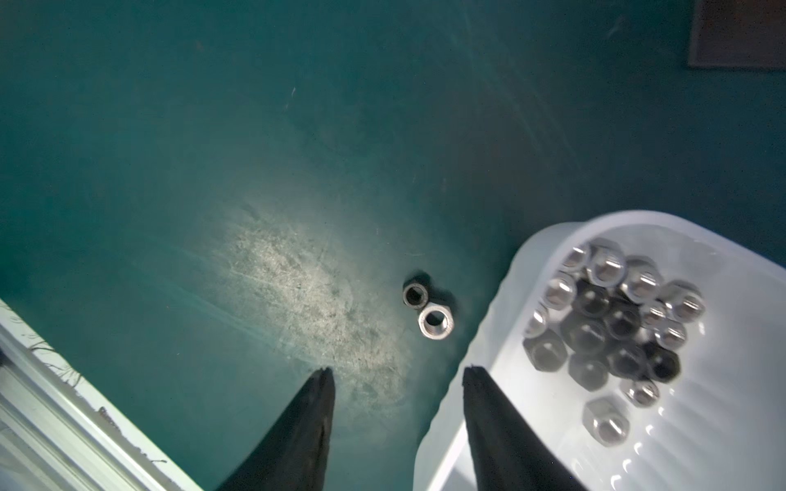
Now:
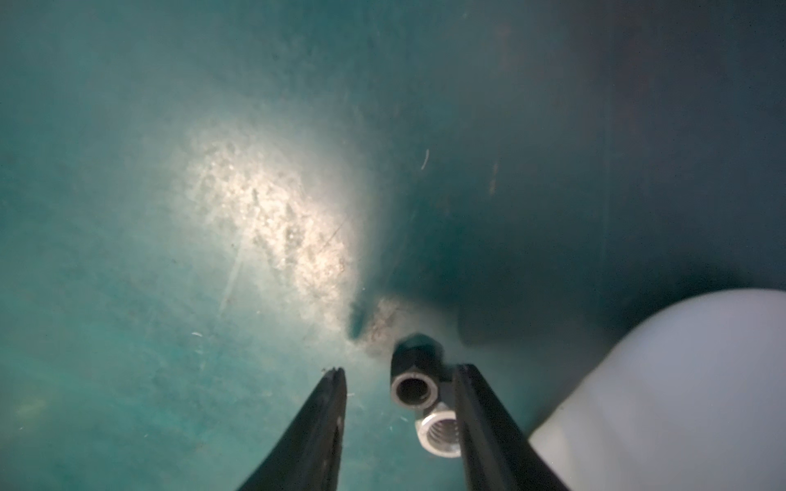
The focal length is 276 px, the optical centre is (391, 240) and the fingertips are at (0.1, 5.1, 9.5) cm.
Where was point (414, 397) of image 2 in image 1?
[415, 300]
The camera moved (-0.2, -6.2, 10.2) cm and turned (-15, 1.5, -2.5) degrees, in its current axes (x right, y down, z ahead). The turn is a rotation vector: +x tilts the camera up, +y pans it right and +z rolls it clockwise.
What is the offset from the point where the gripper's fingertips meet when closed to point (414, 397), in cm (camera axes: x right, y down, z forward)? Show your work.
Match in image 1: (415, 300)
Lens distortion: small
Without the rotation = (415, 300) rotated by (15, -1.5, 2.5) degrees = (406, 228)
Disparity in y = 228 − 397 = -169 px
Pixels from centre = 228 − 240 = -12 px
Depth = (focal length × move down − pixels from centre × move ahead) ÷ disparity = (276 × (-6.2) − (-12) × 10.2) ÷ (-169) = (-1711.2 − (-122.4)) ÷ (-169) = -1588.8 ÷ (-169) = 9.4 cm
Right of the camera ≈ 0.8 cm
Down from the camera ≈ 5.0 cm
From the fingertips = (right, down, depth) − fingertips = (0.8, 5.0, 9.4) − (0.1, 5.1, 9.5) = (0.7, -0.1, -0.1) cm
Between the fingers? yes
